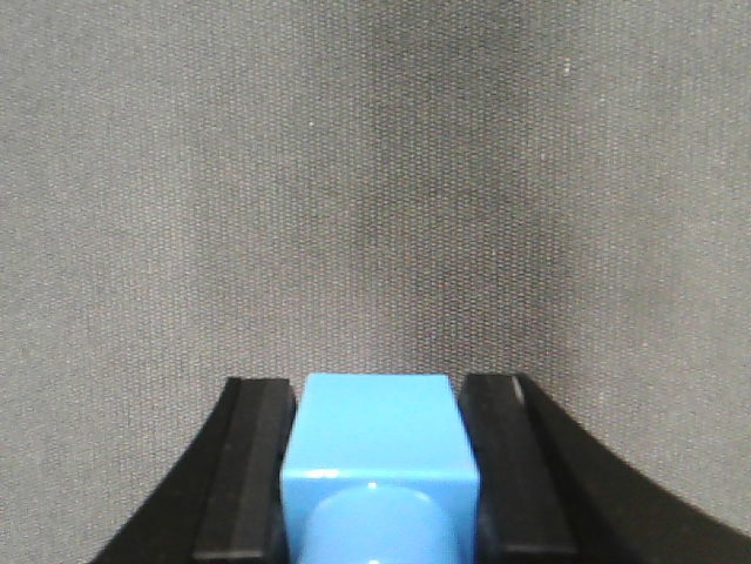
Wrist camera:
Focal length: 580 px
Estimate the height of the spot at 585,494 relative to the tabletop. 13.3 cm
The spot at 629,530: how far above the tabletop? 14.1 cm
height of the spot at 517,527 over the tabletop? 13.4 cm
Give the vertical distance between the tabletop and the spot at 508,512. 13.1 cm
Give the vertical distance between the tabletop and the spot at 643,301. 0.0 cm
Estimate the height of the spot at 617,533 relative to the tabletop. 14.2 cm
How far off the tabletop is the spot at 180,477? 12.7 cm
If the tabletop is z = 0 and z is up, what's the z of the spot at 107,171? 0.0 cm
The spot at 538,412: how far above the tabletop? 11.1 cm
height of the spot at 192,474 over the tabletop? 12.6 cm
